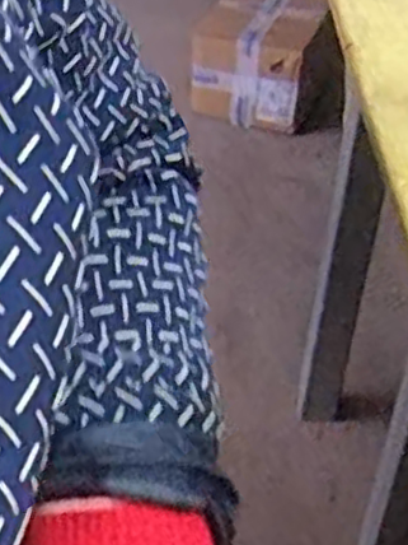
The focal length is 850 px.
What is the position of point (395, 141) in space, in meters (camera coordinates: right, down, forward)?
(0.089, -0.061, 0.403)

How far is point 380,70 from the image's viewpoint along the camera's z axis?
458 millimetres

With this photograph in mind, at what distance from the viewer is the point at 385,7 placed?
1.690ft

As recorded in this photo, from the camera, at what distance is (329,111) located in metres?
1.440

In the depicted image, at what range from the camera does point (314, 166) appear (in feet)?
5.112

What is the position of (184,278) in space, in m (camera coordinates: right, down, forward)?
(-0.008, 0.002, 0.345)

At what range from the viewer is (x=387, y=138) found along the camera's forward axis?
0.408m

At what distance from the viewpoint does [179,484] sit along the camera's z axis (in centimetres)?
29.6

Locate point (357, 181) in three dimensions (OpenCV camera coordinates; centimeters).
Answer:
(16.1, -9.8, 91.8)

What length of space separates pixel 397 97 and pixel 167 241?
0.164 meters

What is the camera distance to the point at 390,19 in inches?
19.84

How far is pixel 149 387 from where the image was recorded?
31.0 cm

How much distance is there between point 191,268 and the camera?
35.1cm
